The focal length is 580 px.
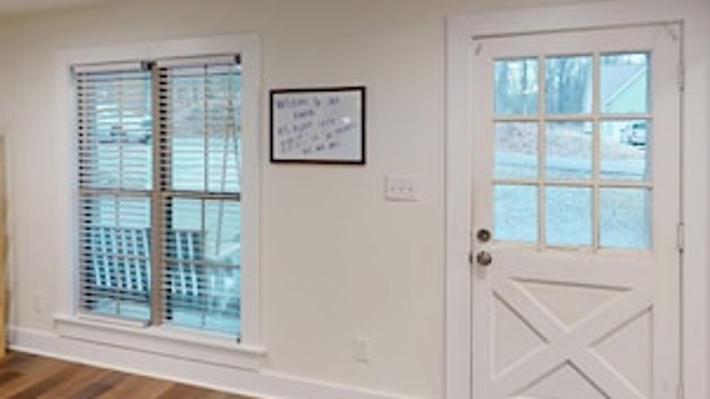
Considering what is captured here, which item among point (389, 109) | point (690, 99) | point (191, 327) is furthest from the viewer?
point (191, 327)

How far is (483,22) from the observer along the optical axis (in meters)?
2.72

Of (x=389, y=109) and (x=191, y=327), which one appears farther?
(x=191, y=327)

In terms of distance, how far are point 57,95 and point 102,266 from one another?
1.18 m

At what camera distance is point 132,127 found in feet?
11.8

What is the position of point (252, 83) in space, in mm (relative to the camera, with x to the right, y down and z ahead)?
(-584, -663, 3174)

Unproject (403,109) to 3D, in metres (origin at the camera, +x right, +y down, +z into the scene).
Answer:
(0.23, -0.47, 2.92)

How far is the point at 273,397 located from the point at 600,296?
70.4 inches

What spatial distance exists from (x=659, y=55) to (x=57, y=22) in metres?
3.49

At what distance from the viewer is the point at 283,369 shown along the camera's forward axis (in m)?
3.32

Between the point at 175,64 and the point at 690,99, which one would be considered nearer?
the point at 690,99

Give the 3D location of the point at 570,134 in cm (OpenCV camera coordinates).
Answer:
(96, -31, 268)

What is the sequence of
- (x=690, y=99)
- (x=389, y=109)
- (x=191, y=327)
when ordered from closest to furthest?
(x=690, y=99)
(x=389, y=109)
(x=191, y=327)

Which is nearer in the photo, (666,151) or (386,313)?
(666,151)

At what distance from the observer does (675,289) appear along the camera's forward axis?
8.67ft

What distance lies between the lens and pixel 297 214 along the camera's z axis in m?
3.20

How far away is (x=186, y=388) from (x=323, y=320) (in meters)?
0.95

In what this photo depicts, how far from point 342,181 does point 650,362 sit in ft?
5.28

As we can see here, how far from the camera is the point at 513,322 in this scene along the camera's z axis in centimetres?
287

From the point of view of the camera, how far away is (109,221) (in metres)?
3.76

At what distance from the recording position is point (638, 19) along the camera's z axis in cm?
252

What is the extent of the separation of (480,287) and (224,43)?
1.90 m

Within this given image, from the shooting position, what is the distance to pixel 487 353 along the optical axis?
291 centimetres
